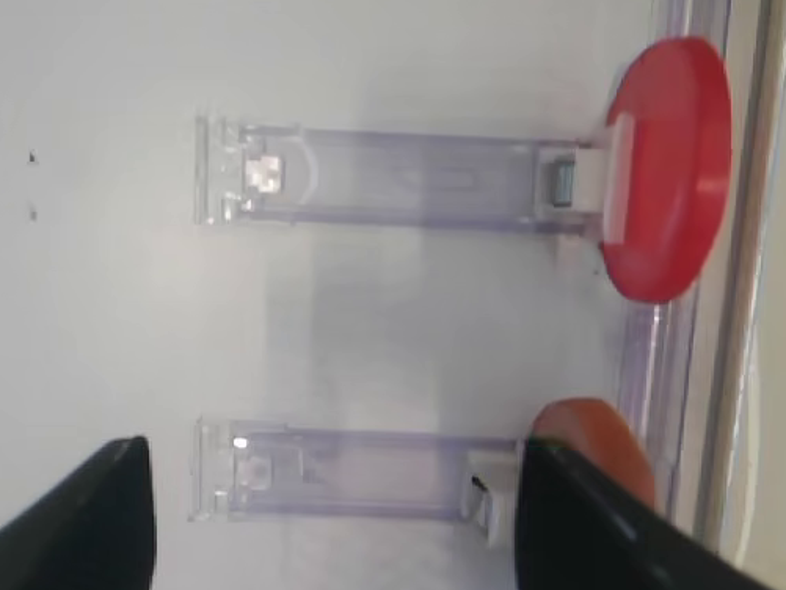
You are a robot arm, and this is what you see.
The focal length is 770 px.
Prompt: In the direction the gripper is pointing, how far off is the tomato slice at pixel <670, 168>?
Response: 119 mm

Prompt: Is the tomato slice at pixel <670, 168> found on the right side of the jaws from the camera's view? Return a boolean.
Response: True

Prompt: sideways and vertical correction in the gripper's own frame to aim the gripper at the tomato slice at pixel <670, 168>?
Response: 100 mm right, 21 mm up

